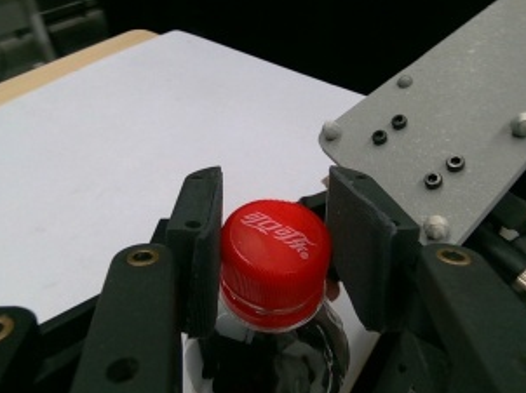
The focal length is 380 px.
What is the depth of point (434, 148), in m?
0.103
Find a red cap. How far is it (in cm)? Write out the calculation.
Position in the image: (274, 253)
Endpoints: (273, 333), (278, 201)
Size in the image = sqrt((278 - 273)^2 + (333 - 201)^2) = 132 px
Physical size ≈ 3.4 cm
Depth = focal length * physical size / size in the image = 380 * 3.4 / 132 = 9.8 cm
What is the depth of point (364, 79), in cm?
93.1
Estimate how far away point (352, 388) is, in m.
0.248
